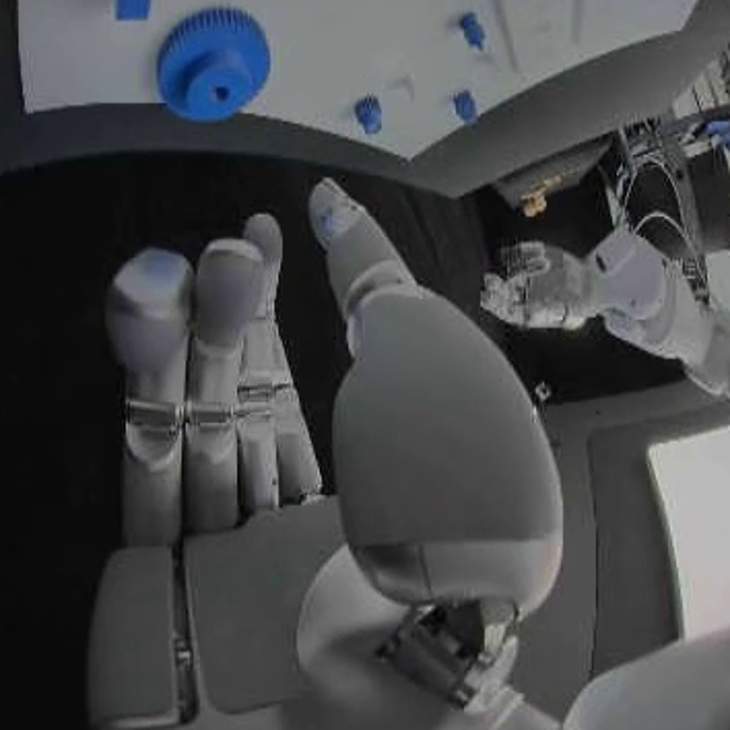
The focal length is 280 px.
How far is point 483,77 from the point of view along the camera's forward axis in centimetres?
19.6

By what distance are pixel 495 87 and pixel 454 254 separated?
5.242 feet

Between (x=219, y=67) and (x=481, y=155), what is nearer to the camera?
(x=219, y=67)

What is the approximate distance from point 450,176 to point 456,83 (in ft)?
1.07

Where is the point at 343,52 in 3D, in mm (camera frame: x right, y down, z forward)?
(-8, -161, 134)

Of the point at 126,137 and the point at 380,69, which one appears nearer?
the point at 126,137

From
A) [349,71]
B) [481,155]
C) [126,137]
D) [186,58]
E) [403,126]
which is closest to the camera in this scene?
[186,58]

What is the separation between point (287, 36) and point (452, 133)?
27.9cm

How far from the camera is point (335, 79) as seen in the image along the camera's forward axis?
156 mm

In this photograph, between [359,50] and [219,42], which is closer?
[219,42]

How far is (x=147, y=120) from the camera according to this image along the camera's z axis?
111 millimetres

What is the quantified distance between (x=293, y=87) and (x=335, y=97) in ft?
0.13

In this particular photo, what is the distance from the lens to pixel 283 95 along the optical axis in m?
0.15

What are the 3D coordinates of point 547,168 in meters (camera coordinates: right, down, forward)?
(0.960, -0.767, 1.122)

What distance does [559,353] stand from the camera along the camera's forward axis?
2.36m

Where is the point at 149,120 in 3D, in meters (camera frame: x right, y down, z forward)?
(-0.133, -0.125, 0.112)

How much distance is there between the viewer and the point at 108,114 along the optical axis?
0.09 m

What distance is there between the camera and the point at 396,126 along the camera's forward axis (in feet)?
0.82

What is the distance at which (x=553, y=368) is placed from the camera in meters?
2.45

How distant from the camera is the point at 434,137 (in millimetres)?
300

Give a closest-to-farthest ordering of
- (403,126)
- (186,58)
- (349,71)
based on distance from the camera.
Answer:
(186,58), (349,71), (403,126)

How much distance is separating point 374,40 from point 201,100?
0.11 m

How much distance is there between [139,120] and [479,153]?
1.613 ft
